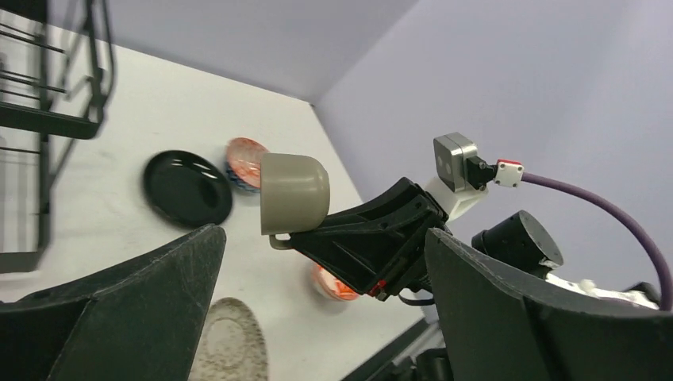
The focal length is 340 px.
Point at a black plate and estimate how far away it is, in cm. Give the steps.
Position in the image: (186, 186)
Edges: (145, 168), (230, 211)
Size in the image = √((230 − 145)² + (211 − 168)²) = 95 px
True size ≈ 14.5 cm
Distance from the camera = focal length × true size / size in the image = 340 × 14.5 / 95 = 51.9 cm
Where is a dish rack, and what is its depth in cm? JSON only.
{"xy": [55, 98], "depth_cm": 48.7}
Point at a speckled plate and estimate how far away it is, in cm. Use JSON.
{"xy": [230, 359], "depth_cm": 45.7}
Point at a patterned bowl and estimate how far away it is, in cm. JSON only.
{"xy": [246, 151], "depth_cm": 67.4}
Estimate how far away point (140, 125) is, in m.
0.573
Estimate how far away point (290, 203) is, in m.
0.264
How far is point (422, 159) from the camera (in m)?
0.908
